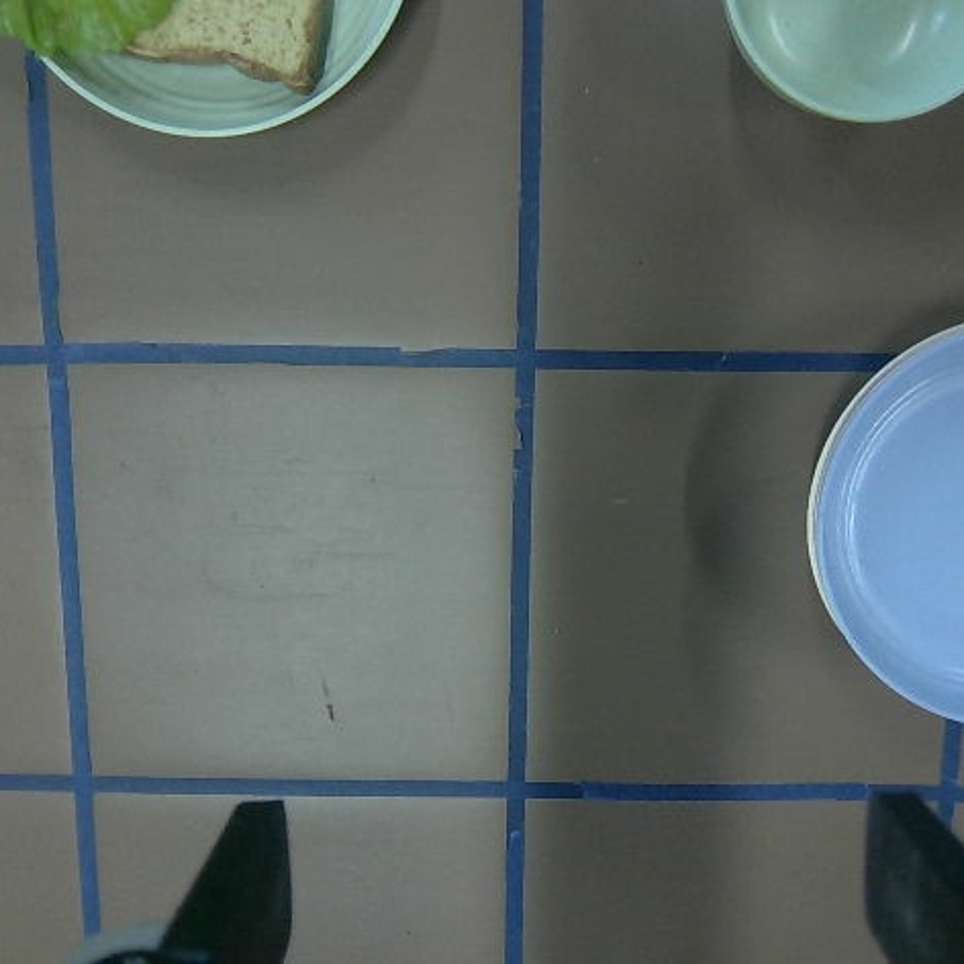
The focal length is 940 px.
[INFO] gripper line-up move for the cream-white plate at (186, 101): 16.4 centimeters to the left, 20.8 centimeters up
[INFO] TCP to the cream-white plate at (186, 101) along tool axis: 32.3 centimeters
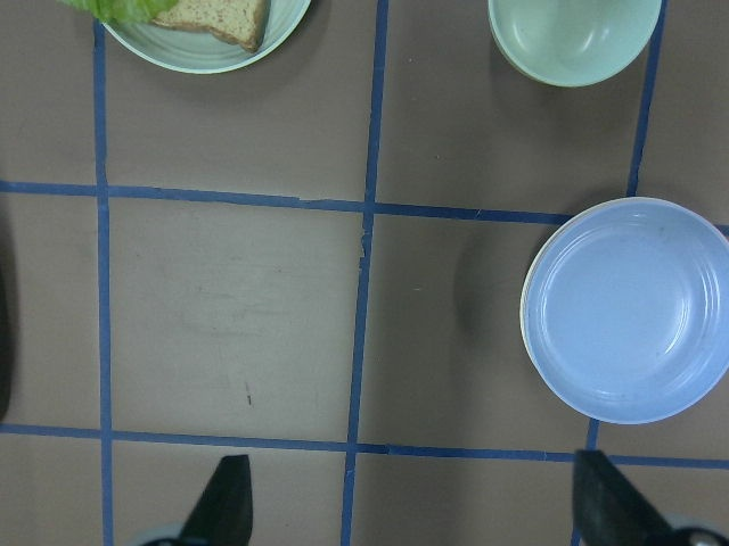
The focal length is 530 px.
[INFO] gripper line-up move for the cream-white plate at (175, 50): 17.8 centimeters to the left, 21.9 centimeters up
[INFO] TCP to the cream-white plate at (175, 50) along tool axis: 31.6 centimeters
